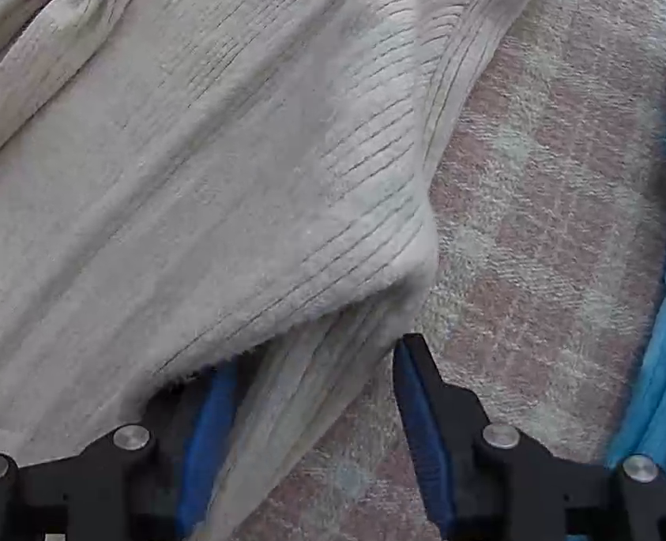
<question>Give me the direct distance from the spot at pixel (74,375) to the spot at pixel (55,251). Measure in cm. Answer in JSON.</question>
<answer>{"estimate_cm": 4.2}</answer>
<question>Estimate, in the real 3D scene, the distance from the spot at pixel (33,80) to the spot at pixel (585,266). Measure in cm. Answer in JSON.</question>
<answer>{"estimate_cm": 19.7}</answer>
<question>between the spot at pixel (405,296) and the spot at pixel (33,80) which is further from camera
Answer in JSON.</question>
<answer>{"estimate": "spot at pixel (33,80)"}</answer>
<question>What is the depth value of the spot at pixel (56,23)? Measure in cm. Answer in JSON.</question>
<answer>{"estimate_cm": 13.7}</answer>
